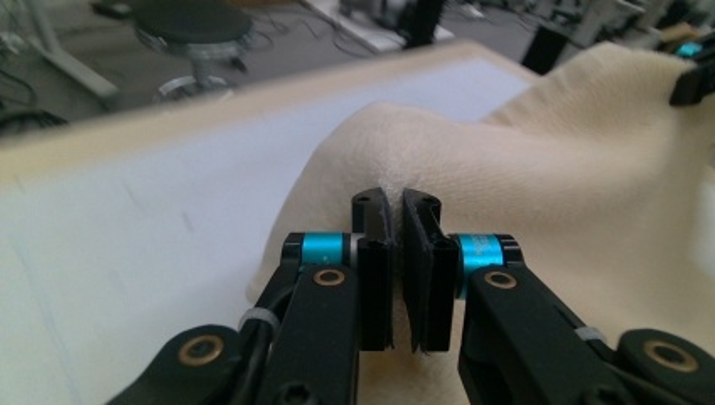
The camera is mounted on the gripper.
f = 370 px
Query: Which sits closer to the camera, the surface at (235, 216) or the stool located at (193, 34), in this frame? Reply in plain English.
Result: The surface at (235, 216) is closer.
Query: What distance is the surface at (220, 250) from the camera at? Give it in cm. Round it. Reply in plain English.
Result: The surface at (220, 250) sits about 26 centimetres away.
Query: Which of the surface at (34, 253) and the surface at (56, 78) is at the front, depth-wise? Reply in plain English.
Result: Should be the surface at (34, 253).
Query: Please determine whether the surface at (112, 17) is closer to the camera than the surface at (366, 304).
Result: no
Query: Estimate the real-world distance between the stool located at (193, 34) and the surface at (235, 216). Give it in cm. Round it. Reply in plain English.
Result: Around 88 centimetres, point to point.
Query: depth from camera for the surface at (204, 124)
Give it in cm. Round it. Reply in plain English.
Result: Close to 35 centimetres.
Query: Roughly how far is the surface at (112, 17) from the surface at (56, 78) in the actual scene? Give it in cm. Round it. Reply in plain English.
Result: About 61 centimetres, straight-line.
